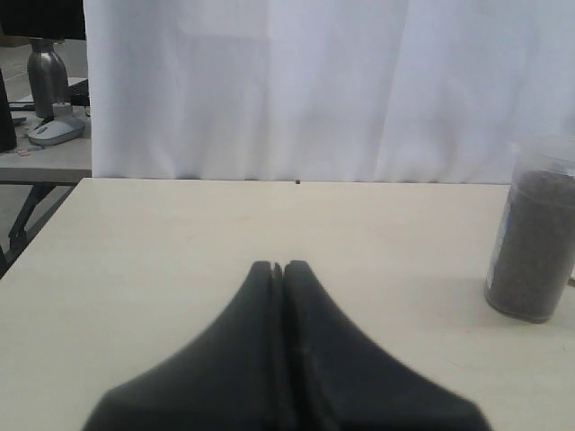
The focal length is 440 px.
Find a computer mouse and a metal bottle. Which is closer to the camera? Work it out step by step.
Computer mouse: pixel (55, 132), depth ≈ 81.5 cm
Metal bottle: pixel (48, 68), depth ≈ 90.4 cm
Depths: 81.5 < 90.4
Closer: computer mouse
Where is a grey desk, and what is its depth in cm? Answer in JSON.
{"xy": [46, 162], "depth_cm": 74.1}
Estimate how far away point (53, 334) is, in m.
0.39
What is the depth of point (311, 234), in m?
0.55
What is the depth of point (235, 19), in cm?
58.1
